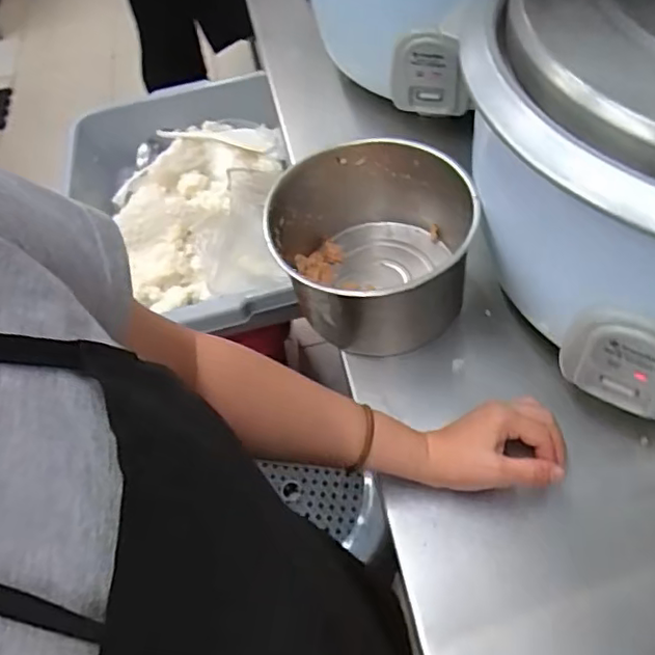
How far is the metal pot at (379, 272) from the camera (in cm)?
61.5
